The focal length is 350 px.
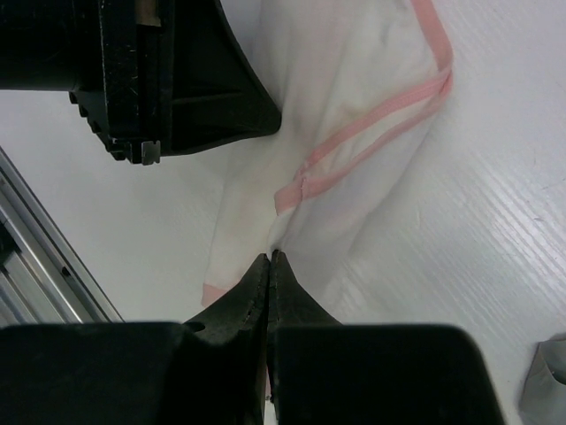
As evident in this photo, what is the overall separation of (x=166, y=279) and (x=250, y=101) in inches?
5.93

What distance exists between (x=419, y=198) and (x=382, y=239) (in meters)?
0.031

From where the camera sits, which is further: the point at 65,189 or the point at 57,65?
the point at 65,189

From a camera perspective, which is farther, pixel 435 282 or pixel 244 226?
pixel 244 226

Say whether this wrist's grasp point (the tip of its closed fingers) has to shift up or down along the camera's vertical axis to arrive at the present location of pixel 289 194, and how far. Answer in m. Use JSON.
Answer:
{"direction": "up", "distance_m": 0.031}

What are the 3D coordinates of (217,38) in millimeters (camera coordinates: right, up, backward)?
(-28, 74, -146)

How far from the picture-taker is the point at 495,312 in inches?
7.44

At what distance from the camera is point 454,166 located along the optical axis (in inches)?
7.24

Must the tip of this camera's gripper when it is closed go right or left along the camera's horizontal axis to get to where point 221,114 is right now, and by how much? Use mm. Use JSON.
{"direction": "left", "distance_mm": 25}

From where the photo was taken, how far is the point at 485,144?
0.178 meters

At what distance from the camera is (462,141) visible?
18.1 centimetres

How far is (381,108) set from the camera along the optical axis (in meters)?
0.186

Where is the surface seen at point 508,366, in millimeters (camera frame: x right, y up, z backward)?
(124, -84, -191)

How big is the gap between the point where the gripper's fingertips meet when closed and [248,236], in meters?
0.075

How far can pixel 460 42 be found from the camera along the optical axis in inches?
6.83

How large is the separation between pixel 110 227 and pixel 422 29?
0.245 m

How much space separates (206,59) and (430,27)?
114 mm

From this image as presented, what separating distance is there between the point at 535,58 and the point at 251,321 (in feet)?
0.599

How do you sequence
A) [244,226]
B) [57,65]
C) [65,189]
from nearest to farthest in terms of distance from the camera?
[57,65] < [244,226] < [65,189]

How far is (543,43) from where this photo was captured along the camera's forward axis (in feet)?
0.534

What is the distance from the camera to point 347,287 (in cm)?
21.4

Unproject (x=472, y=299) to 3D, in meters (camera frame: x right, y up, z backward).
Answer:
(0.104, -0.047, -0.192)

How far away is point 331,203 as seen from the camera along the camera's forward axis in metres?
0.204

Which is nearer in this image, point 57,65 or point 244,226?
point 57,65

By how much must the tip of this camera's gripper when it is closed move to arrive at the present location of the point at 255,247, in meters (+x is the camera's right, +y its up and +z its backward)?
(-0.013, -0.001, -0.071)

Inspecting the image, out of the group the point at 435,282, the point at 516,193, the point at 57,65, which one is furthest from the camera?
the point at 435,282
